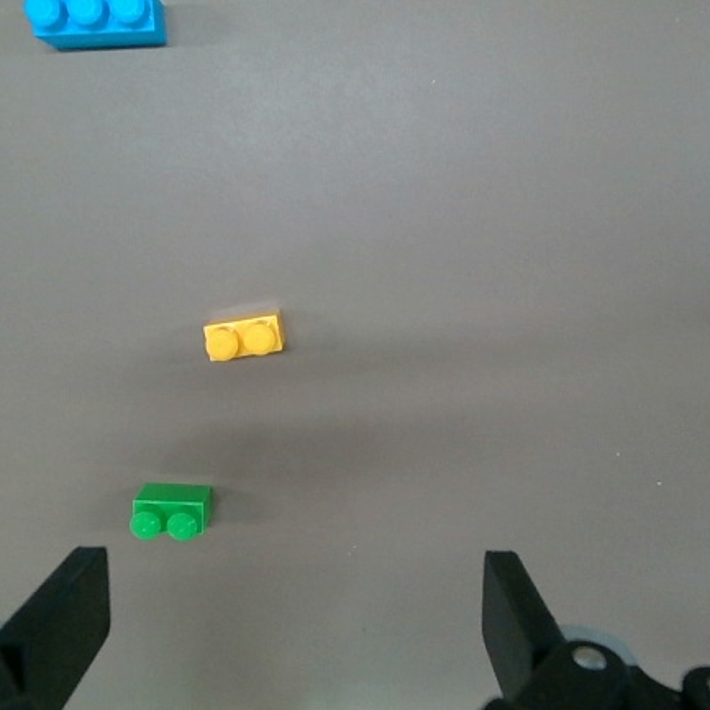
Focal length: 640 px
1. Please identify which of the blue three-stud brick at pixel (97, 15) and the green brick at pixel (171, 510) is nearest the camera. Answer in a sentence.
The blue three-stud brick is closest.
2. Give your best guess for how wide the green brick at pixel (171, 510) is. Tell me briefly.
About 2.7 in across.
3. What's the depth of the yellow block in this frame? Tell me briefly.
Close to 20.9 in.
